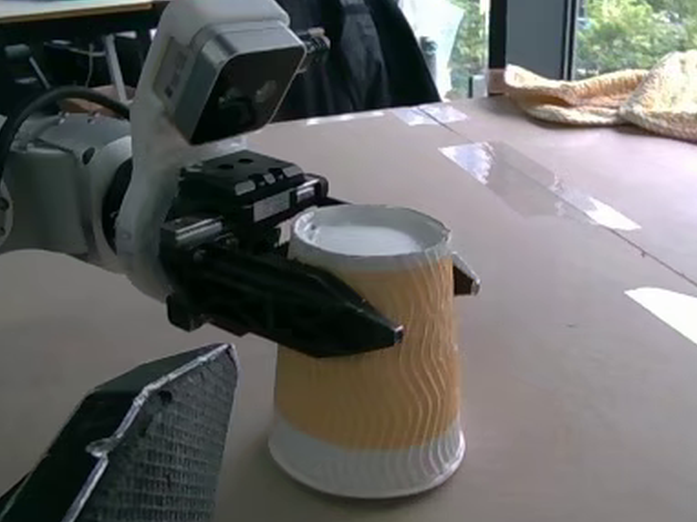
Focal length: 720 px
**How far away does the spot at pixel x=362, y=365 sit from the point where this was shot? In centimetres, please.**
24 centimetres.

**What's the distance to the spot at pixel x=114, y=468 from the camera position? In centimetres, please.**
7 centimetres.

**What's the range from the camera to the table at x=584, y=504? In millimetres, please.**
238 millimetres.

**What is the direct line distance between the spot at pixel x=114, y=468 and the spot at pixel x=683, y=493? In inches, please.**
9 inches.

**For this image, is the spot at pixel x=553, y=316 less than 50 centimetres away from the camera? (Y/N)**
Y.

